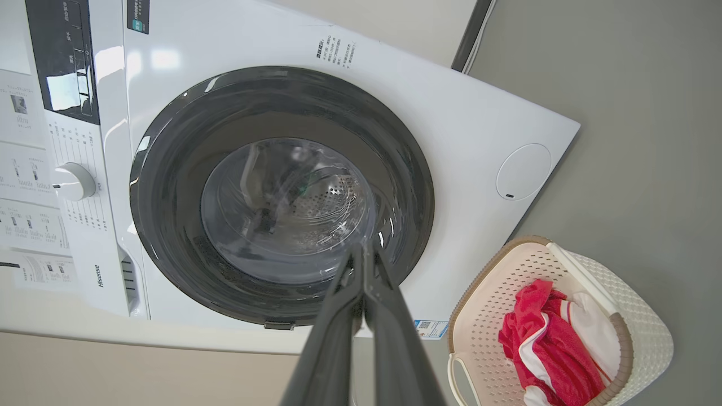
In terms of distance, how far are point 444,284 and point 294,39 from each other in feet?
1.672

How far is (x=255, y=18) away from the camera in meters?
0.328

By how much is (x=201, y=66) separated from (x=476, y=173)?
16.86 inches

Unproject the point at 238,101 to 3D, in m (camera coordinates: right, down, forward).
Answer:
(-0.158, -0.133, 0.361)

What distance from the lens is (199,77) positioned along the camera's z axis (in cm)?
35.2

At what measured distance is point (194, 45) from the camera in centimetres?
33.9

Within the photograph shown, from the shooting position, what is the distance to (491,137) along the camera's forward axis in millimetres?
435

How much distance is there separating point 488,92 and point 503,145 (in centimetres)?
9.3

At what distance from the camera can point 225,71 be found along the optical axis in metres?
0.351

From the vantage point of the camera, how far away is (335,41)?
34.9cm

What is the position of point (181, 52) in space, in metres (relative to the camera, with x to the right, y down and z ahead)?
(-0.221, -0.188, 0.340)

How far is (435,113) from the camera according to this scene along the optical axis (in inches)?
15.98

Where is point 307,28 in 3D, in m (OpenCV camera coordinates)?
(-0.065, -0.215, 0.339)

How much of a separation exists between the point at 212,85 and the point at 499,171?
0.444m

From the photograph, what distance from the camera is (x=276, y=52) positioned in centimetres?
34.7

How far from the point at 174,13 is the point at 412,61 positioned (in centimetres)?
29.6

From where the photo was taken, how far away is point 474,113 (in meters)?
0.414
